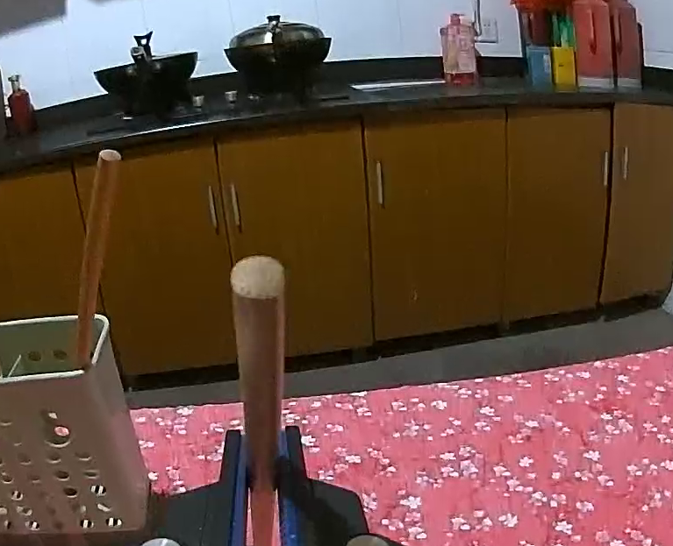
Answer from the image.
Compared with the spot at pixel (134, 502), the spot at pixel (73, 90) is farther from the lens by 1.4 meters.
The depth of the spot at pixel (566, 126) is 1.5 meters.
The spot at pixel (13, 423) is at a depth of 0.2 meters.
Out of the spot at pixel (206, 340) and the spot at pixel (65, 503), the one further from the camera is the spot at pixel (206, 340).
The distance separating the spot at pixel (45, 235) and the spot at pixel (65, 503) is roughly 1.2 meters.
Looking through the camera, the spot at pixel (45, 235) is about 1.3 meters away.
